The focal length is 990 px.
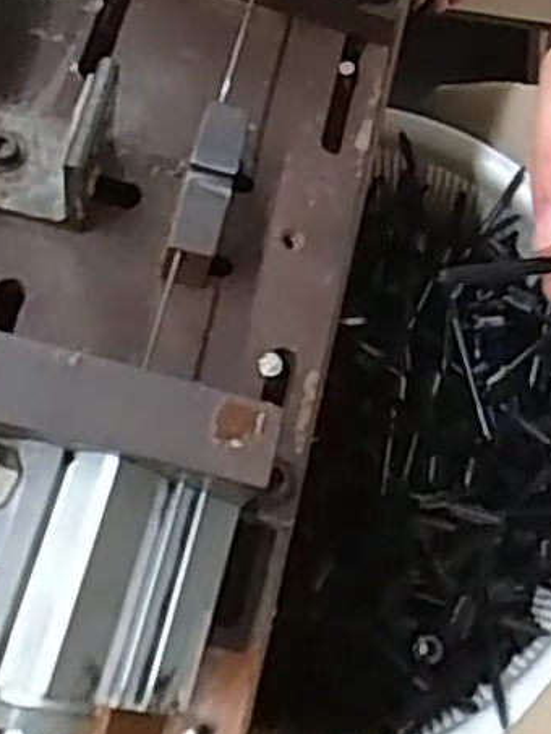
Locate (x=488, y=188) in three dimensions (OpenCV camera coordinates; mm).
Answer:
(123, -103, 555)

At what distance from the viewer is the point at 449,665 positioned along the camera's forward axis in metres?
0.508

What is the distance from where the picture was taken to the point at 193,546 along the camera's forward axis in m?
0.262

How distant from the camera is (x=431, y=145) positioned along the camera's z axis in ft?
1.816

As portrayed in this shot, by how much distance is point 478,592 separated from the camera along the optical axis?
49.1cm

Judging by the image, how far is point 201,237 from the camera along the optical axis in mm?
291

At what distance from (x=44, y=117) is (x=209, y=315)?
3.25 inches

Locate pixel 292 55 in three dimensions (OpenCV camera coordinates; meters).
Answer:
(0.005, -0.112, 0.346)

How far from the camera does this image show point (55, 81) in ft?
1.068

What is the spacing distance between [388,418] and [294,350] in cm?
18.5

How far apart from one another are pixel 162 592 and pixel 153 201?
0.126 meters

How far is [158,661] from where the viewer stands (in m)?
0.256

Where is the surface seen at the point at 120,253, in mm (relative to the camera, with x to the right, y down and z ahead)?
(-48, -37, 319)

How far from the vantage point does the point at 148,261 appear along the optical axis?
32.0 cm

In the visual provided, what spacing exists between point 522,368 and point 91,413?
1.025 ft

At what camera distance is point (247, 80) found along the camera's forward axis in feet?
1.118

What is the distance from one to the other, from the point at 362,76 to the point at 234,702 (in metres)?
0.211
